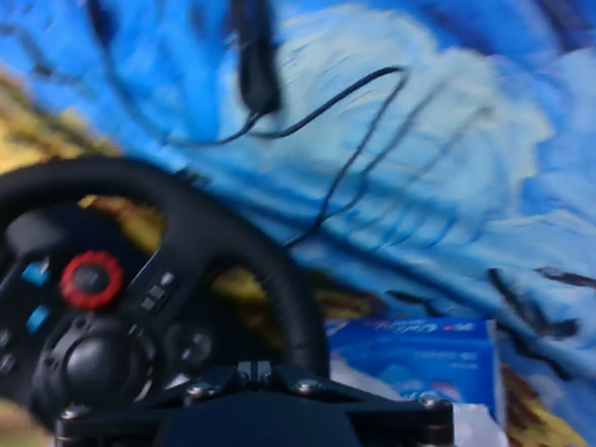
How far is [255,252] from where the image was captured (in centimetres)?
35.7

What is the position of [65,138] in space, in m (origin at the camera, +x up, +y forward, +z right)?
(0.072, 0.464, -0.197)

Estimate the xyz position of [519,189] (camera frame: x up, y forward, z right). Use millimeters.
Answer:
(23, 392, 150)

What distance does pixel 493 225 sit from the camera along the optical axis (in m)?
0.402

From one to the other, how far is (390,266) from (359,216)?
1.76 inches

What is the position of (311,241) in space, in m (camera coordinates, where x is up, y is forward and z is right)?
(-0.014, 0.442, 0.010)

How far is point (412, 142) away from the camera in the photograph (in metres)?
0.401

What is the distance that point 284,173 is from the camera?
0.432 m

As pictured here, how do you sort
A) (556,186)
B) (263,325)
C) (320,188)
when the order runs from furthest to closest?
(263,325), (320,188), (556,186)

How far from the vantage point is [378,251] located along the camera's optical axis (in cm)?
42.8

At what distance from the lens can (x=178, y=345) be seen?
1.119 ft

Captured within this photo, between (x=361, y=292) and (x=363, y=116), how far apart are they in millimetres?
136

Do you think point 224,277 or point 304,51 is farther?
point 224,277

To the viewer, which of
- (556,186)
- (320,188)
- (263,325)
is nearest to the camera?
(556,186)

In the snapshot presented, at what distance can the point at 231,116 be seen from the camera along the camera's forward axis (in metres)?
0.430

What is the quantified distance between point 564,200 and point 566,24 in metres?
0.112

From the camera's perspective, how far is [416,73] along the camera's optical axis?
39.0 cm

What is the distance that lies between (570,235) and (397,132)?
0.134 metres

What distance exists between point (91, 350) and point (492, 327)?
0.901 feet

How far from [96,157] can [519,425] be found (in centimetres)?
36.7

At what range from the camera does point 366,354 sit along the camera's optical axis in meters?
0.412

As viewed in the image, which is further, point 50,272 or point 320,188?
point 320,188
